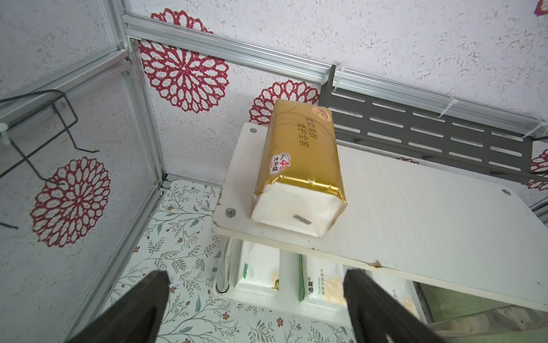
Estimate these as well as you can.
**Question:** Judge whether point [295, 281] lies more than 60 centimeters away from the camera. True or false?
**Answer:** false

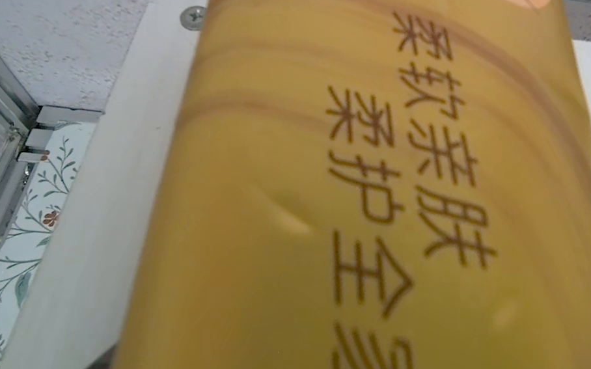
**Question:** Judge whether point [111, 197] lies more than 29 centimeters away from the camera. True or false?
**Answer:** false

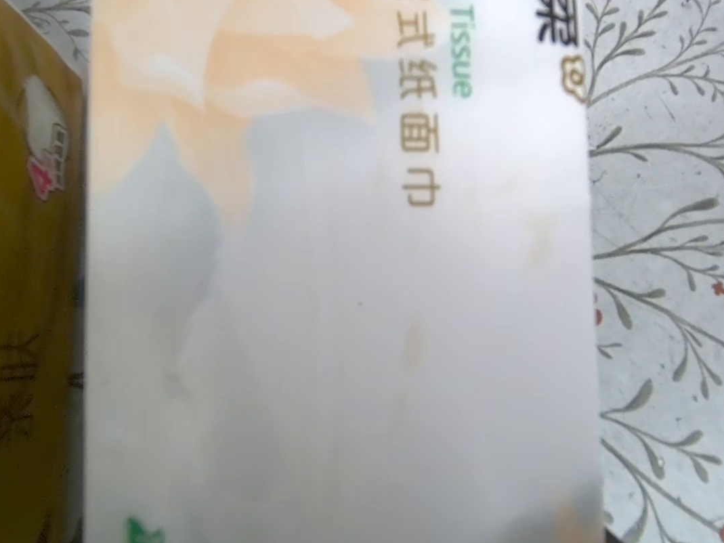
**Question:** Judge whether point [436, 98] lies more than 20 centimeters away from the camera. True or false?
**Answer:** false

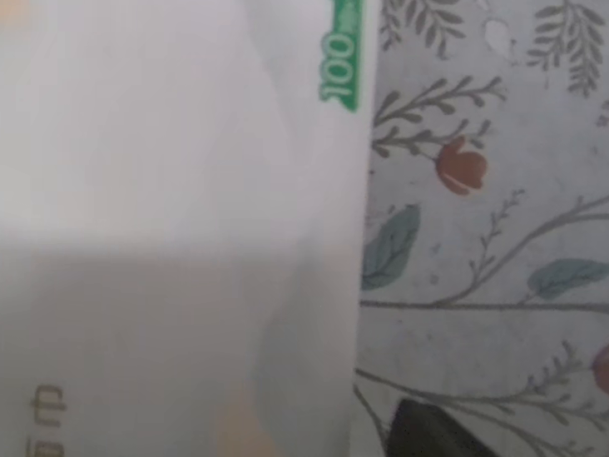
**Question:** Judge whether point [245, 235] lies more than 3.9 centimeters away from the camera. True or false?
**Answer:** true

